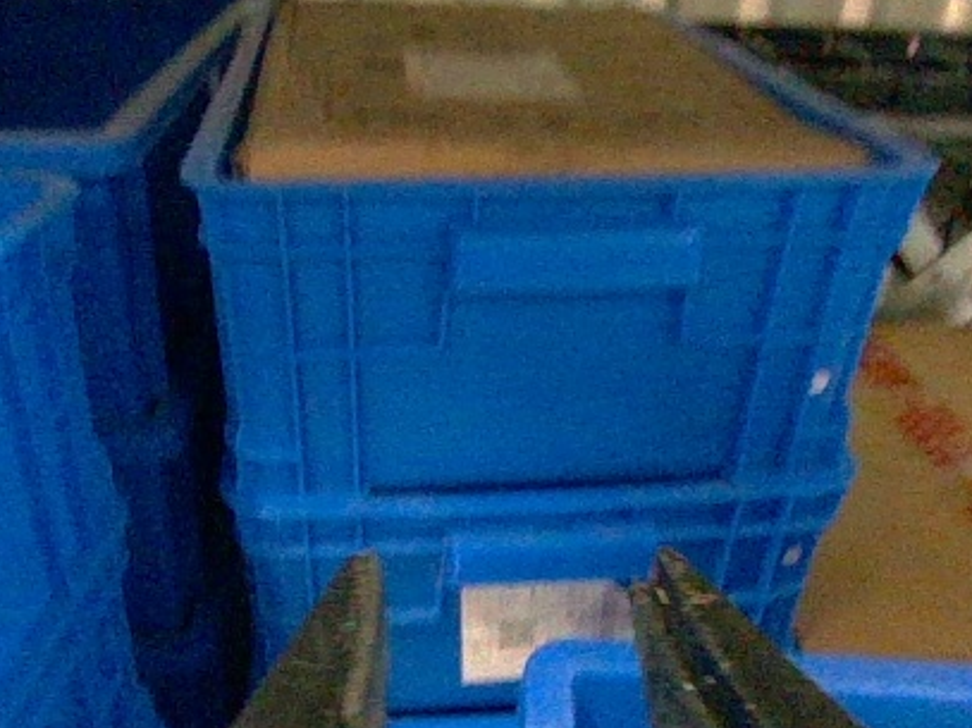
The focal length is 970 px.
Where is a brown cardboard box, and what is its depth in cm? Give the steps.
Position in the image: (373, 91)
Opposite edges: (259, 91), (760, 91)
Apparent size = 760 - 259 = 501 px
True size ~ 29.0 cm
Distance from the camera = focal length * true size / apparent size = 970 * 29.0 / 501 = 56.1 cm
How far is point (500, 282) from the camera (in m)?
0.407
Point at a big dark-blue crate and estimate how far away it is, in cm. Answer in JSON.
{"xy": [443, 545], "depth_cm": 47.4}
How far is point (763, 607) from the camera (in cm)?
52.1
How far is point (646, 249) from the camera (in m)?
0.407
